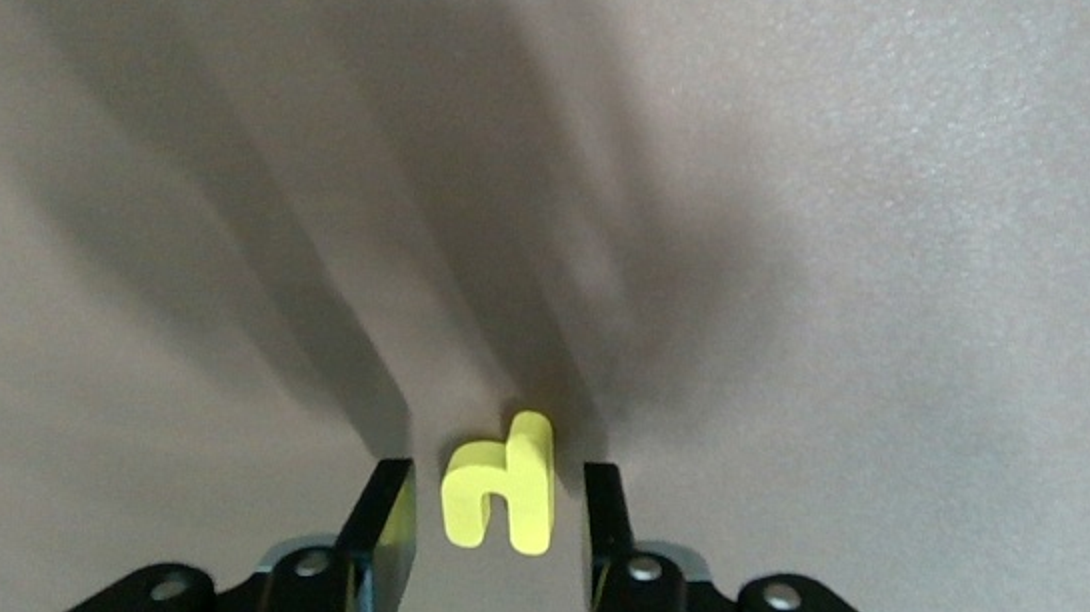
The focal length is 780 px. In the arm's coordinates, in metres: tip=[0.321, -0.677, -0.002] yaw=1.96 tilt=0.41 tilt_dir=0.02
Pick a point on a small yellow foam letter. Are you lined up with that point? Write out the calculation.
Small yellow foam letter: pixel (519, 469)
Going straight down, the gripper lands at: (495, 529)
Offset right in the image ~ 0.006 m
Offset up in the image ~ 0.020 m
Image right, in the arm's axes = (cos(yaw), sin(yaw)) = (cos(1.96), sin(1.96)) = (-0.379, 0.925)
Image up, in the arm's axes = (-sin(yaw), cos(yaw)) = (-0.925, -0.379)
Move = offset right * image right + offset up * image up = 0.006 * (-0.379, 0.925) + 0.020 * (-0.925, -0.379) = (-0.021, -0.002) m
Target = tip + move = (0.321, -0.677) + (-0.021, -0.002) = (0.300, -0.679) m
Distance to move = sqrt((-0.021)**2 + (-0.002)**2) = 0.021 m
Lined up (within 0.02 m)? 0.021 >= 0.02, so no
